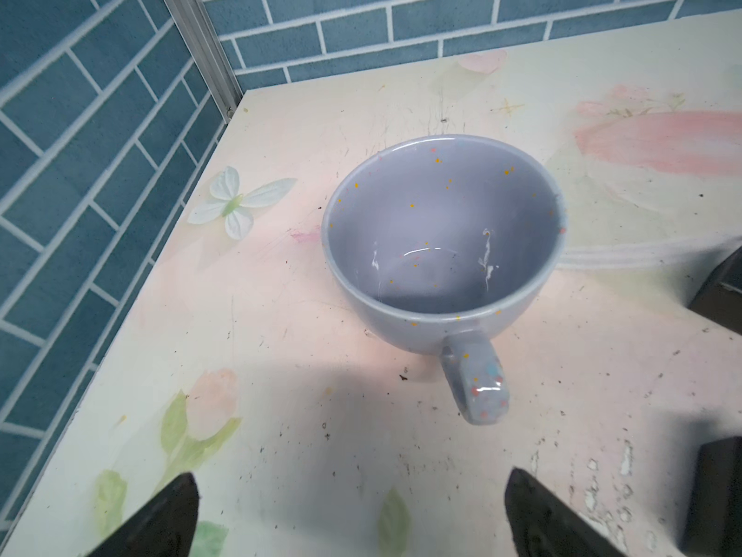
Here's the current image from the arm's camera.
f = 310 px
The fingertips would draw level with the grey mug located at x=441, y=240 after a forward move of 15.7 cm.
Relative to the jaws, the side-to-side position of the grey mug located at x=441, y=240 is 6.9 cm to the right.
